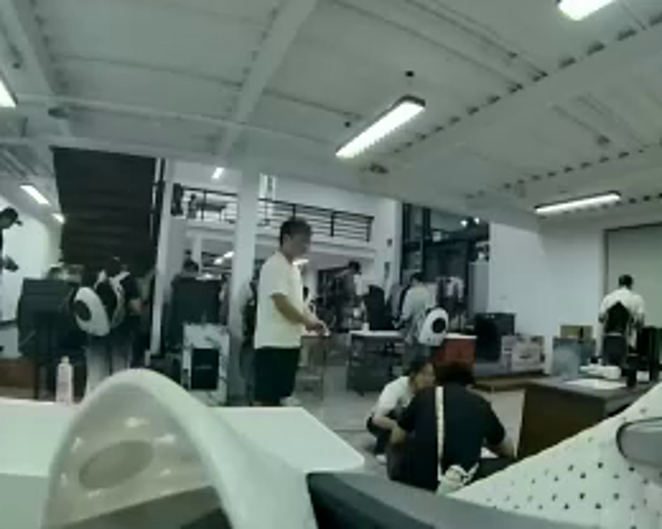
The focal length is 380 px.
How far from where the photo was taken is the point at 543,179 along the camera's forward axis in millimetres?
4774

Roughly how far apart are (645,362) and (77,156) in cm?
784.7

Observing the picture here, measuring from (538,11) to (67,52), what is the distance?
3377 mm

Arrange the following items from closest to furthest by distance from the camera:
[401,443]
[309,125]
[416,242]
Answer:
[401,443], [309,125], [416,242]

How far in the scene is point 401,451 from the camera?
177.9 cm

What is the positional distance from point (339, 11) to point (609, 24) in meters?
1.73

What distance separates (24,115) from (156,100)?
5.119 feet

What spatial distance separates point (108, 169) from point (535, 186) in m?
5.72

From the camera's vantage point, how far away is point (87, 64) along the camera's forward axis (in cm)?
268.0

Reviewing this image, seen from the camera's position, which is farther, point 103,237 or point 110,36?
point 103,237

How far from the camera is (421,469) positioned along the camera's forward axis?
1536mm

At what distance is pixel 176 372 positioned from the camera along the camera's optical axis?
3.83 m

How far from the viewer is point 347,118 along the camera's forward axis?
3.70m

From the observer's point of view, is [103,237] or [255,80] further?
[103,237]

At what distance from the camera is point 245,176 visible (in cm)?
448.8

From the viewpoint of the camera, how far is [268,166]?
4591mm

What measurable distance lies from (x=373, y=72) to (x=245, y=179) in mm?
2140

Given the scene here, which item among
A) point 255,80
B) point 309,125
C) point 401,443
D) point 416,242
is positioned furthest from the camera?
point 416,242

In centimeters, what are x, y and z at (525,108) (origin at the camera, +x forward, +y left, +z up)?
(293.3, -162.0, 131.2)

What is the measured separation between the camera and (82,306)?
8.578ft

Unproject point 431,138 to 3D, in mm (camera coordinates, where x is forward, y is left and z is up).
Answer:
(3941, -1065, 1339)

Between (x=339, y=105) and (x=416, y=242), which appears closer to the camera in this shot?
(x=339, y=105)

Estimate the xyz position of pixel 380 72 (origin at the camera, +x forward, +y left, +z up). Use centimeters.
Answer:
(288.5, -40.0, 152.4)
